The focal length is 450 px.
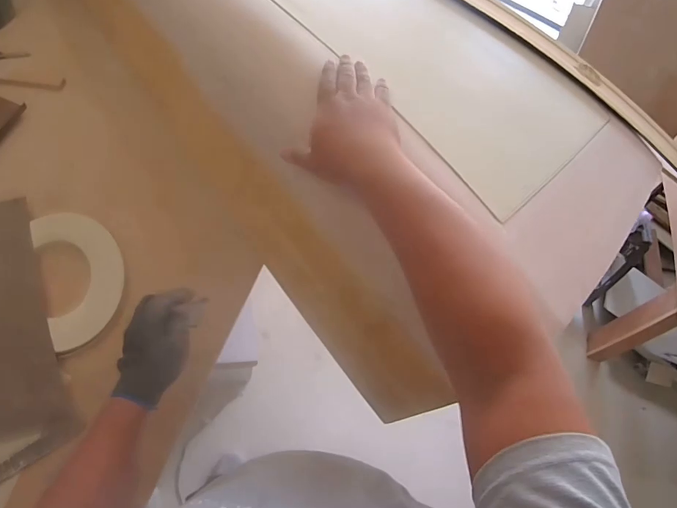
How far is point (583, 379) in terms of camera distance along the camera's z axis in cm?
151.7

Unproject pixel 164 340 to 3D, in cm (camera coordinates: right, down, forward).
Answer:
(-22.1, 11.3, 54.1)

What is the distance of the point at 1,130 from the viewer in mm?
757

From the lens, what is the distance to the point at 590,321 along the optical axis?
1.790 metres

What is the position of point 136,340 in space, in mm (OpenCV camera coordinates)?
(-248, 111, 513)

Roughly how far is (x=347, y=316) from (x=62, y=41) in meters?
0.936

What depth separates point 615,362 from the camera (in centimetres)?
162.6

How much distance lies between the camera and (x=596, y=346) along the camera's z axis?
166.0 cm

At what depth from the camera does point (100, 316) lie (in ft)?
2.195

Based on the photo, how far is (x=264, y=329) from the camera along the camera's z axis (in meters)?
1.432

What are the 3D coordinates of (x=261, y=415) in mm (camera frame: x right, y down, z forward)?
(-204, 449, 1181)

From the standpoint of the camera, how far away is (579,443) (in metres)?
0.234

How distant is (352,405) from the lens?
1.124 metres
